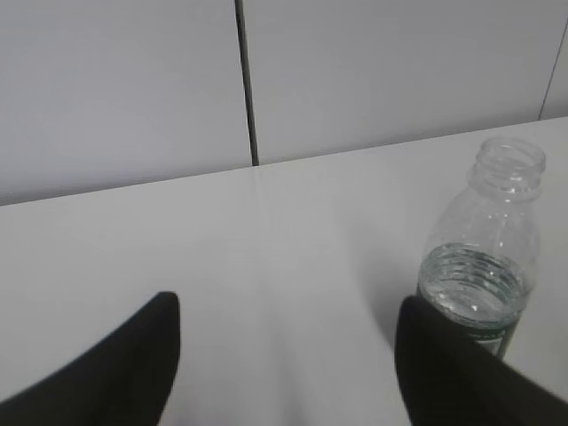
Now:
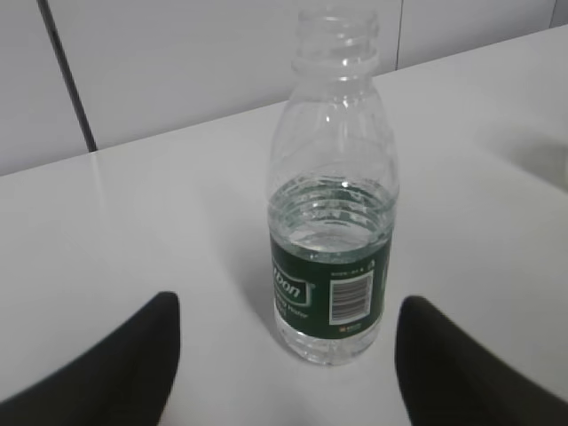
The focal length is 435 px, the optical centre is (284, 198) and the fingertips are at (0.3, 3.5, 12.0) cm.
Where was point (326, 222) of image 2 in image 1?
[460, 282]
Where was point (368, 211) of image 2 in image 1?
[502, 284]
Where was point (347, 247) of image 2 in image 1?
[478, 309]
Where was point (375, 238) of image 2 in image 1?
[509, 313]
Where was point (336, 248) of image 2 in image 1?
[469, 308]
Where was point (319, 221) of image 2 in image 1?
[453, 281]
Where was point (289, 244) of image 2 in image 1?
[426, 294]
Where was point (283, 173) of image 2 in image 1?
[438, 240]
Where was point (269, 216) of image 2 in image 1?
[420, 271]
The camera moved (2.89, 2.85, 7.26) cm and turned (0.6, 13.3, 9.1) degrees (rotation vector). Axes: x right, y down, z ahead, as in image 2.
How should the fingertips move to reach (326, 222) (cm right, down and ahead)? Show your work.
Match in image 1: (460, 282)
Lens distortion: small
Without the rotation = (460, 282) rotated by (-0.6, -13.3, -9.1) degrees = (362, 262)
Disparity in y = 262 - 222 = 40 px
Pixels from centre = 262 - 198 = 64 px
Depth = (focal length · move down - pixels from centre · move ahead) / disparity = (435 · 2.85 - 64 · 7.26) / 40 = (1239.75 - 464.64) / 40 = 775.11 / 40 = 19.4 cm
Right of the camera = (x - centre x) · depth / focal length = (326 - 284) · 19.4 / 435 = 1.9 cm
Down from the camera = (y - centre y) · depth / focal length = (222 - 198) · 19.4 / 435 = 1.1 cm
From the fingertips = (right, down, depth) - fingertips = (1.9, 1.1, 19.4) - (0.3, 3.5, 12.0) = (1.6, -2.4, 7.4) cm
Would the fingertips close on that exact spot? no
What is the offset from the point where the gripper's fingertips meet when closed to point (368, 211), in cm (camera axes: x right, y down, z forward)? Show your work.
Match in image 1: (502, 284)
Lens distortion: small
Without the rotation = (502, 284) rotated by (-0.6, -13.3, -9.1) degrees = (398, 256)
Disparity in y = 256 - 211 = 45 px
Pixels from centre = 256 - 198 = 58 px
Depth = (focal length · move down - pixels from centre · move ahead) / disparity = (435 · 2.85 - 58 · 7.26) / 45 = (1239.75 - 421.08) / 45 = 818.67 / 45 = 18.2 cm
Right of the camera = (x - centre x) · depth / focal length = (368 - 284) · 18.2 / 435 = 3.5 cm
Down from the camera = (y - centre y) · depth / focal length = (211 - 198) · 18.2 / 435 = 0.5 cm
From the fingertips = (right, down, depth) - fingertips = (3.5, 0.5, 18.2) - (0.3, 3.5, 12.0) = (3.2, -3.0, 6.2) cm
Would the fingertips close on that exact spot? no
